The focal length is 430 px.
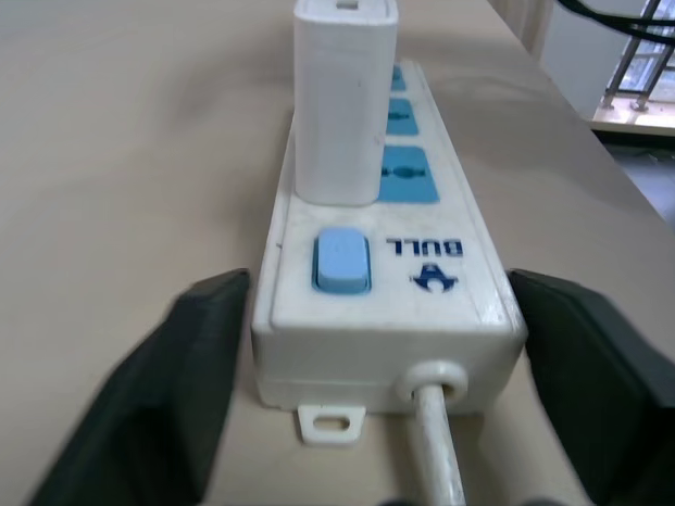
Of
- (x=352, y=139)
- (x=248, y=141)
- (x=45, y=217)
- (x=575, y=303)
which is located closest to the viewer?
(x=575, y=303)

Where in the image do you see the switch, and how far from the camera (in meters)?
(341, 261), 0.096 meters

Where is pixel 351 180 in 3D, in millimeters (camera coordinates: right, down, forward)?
(4, -19, 112)

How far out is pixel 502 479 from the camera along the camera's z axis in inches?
3.89

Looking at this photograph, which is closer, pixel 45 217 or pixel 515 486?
pixel 515 486

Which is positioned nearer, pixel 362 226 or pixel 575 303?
pixel 575 303

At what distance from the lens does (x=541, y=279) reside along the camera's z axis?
93mm

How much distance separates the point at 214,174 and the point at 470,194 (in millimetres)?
105

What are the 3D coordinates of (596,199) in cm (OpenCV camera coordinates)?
(11.2, -2.3, 18.5)

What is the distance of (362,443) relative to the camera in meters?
0.10

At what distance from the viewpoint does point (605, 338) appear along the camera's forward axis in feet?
0.23

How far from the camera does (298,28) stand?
0.305 feet

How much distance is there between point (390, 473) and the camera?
98 millimetres

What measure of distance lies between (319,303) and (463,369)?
3.5 centimetres

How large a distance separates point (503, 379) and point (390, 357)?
0.089 ft

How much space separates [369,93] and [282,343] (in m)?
0.06

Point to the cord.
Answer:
(436, 447)

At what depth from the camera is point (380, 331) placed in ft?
0.29

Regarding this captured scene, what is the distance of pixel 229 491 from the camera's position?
0.09 meters
